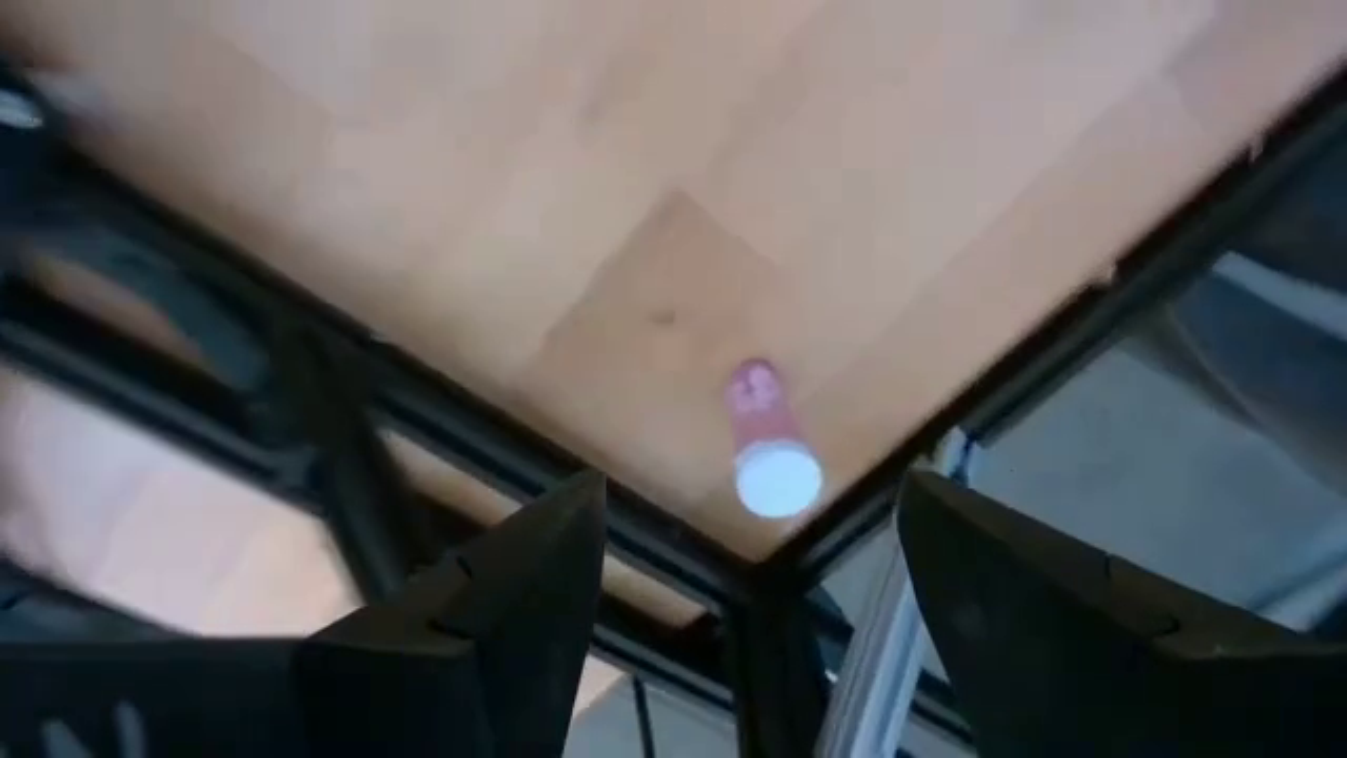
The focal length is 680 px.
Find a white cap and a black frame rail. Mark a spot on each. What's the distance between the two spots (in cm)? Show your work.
White cap: at (779, 472), depth ~ 21.8 cm
Black frame rail: at (278, 417), depth ~ 20.8 cm
Difference in the image plane ~ 15.6 cm
Depth difference = 21.8 - 20.8 = 1.0 cm
Straight-line distance = sqrt(difference in the image plane**2 + depth difference**2) = sqrt(15.6**2 + 1.0**2) = 15.6 cm
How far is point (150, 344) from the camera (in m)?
0.244
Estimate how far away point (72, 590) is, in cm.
31.8
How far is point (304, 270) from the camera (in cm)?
24.1
